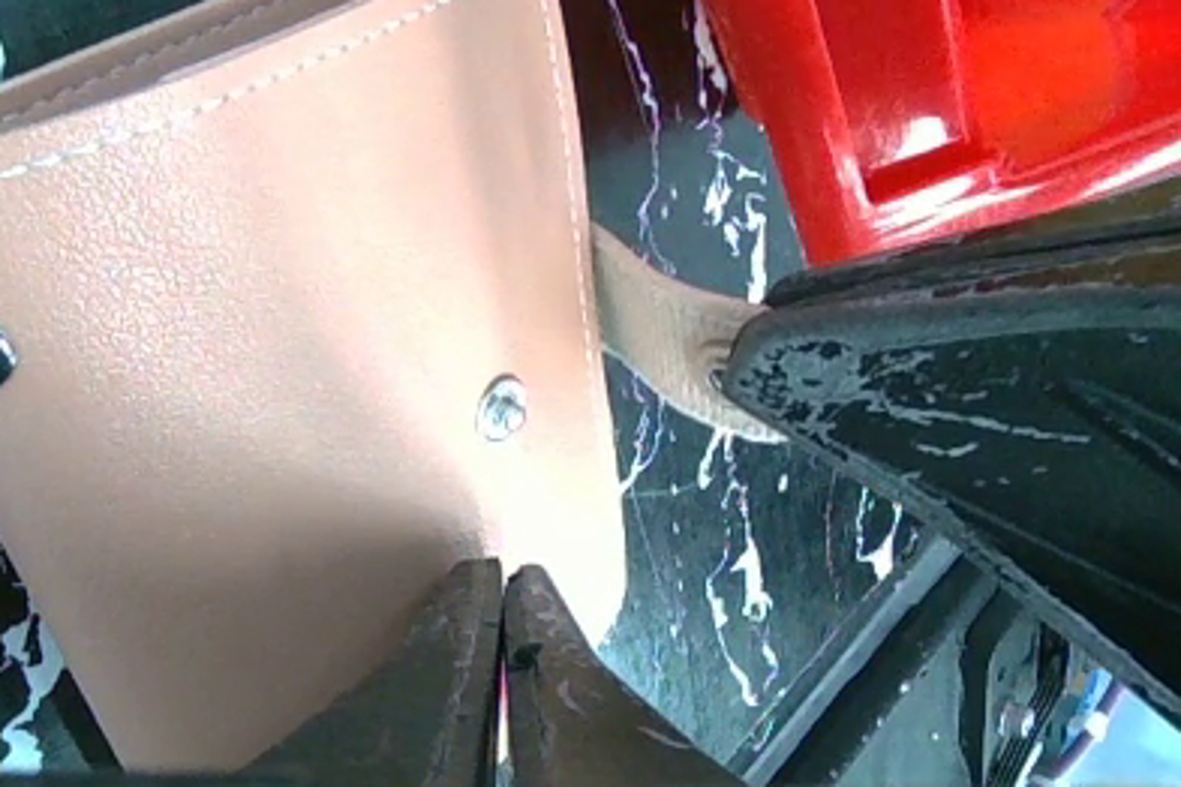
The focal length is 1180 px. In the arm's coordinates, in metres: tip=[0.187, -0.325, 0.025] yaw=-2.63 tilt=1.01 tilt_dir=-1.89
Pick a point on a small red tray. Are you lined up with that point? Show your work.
Small red tray: at (1125, 25)
Where the gripper would land if lowered straight down: (400, 559)
Gap right in the picture ≈ 0.096 m
Gap up in the picture ≈ 0.073 m
Picture right, in the arm's axes = (cos(yaw), sin(yaw)) = (cos(-2.63), sin(-2.63)) = (-0.872, -0.490)
Picture up, in the arm's axes = (-sin(yaw), cos(yaw)) = (0.490, -0.872)
Move = gap right × picture right + gap up × picture up = 0.096 × (-0.872, -0.490) + 0.073 × (0.490, -0.872) = (-0.048, -0.111) m
Target = tip + move = (0.187, -0.325) + (-0.048, -0.111) = (0.139, -0.436) m
Distance to move = √((-0.048)² + (-0.111)²) = 0.121 m
Lined up (within 0.02 m)? 0.121 ≥ 0.02, so no
